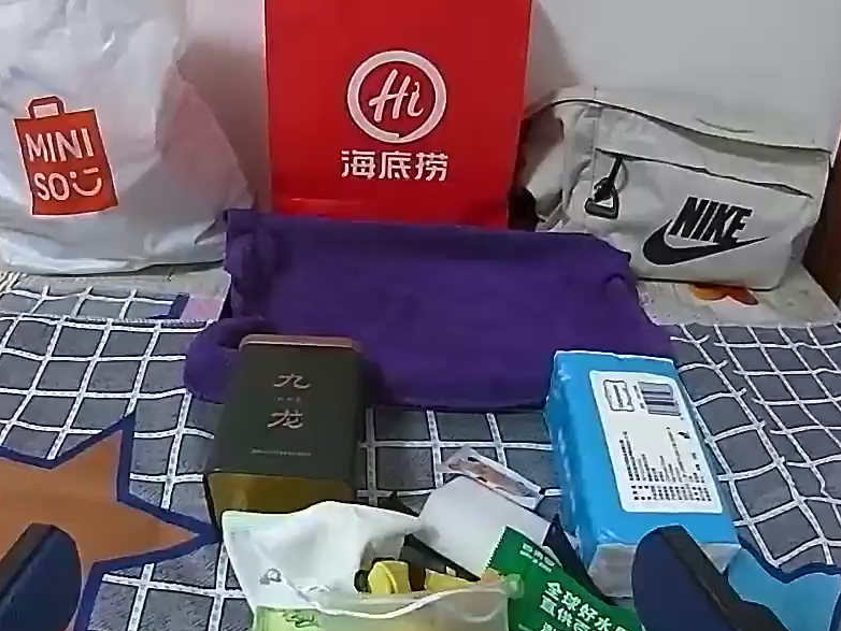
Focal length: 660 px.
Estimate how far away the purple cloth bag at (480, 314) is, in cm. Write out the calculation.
Real span ≈ 34.7 cm
Edges: (222, 306), (653, 321)
Span in pixels = √((653 - 222)² + (321 - 306)²) = 431 px
Distance from the camera = focal length × real span / span in pixels = 660 × 34.7 / 431 = 53.1 cm
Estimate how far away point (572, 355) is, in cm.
42.5
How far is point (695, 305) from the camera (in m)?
0.59
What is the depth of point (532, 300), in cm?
56.6
